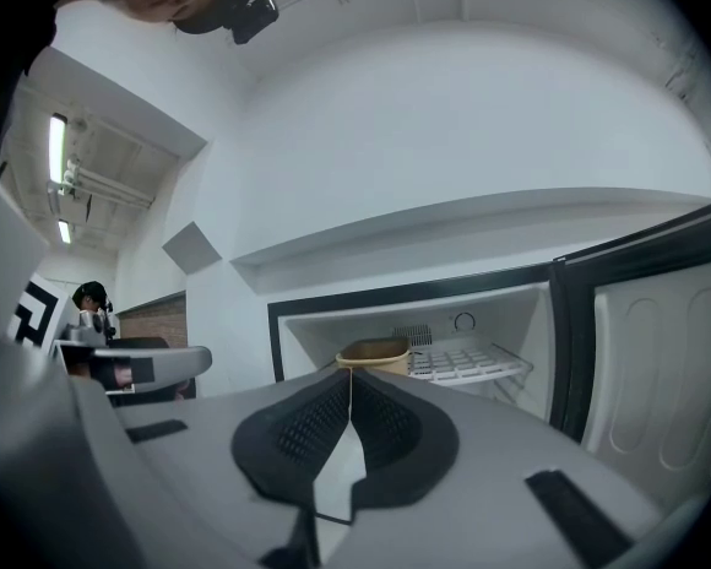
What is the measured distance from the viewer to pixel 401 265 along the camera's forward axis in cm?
64.4

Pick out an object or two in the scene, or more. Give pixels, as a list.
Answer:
- container (376, 355)

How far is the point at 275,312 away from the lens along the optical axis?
0.28m

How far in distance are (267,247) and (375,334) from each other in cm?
50.5

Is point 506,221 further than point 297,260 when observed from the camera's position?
No

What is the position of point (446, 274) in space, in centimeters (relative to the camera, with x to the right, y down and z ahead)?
(31.1, -3.5, 59.3)

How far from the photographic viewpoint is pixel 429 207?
49.4 centimetres

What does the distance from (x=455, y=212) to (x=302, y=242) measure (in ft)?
1.75

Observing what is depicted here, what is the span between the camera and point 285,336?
0.896 ft

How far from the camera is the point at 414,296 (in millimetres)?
214

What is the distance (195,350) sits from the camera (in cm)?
13.9

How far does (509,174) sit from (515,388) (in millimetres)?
559

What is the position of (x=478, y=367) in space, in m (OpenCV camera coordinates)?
(0.191, 0.129, 0.243)

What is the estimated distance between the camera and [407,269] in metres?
0.64

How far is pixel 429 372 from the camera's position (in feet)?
0.90

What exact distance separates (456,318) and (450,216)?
0.36m

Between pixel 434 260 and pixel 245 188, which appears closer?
pixel 434 260

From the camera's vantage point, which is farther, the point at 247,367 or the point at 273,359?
the point at 247,367
